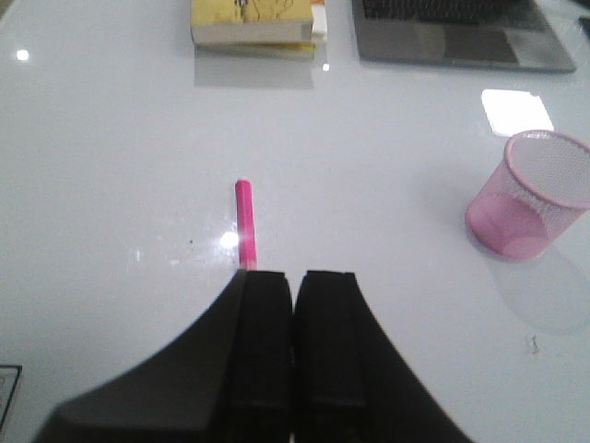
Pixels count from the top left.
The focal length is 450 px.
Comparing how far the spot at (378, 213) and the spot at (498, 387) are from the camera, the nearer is the spot at (498, 387).
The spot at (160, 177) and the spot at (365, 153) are 22.2 centimetres apart.
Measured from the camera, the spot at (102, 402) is 6.5 centimetres away.
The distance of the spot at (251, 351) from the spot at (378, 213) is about 38.4 centimetres.
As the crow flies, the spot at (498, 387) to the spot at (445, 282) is 9.3 centimetres.
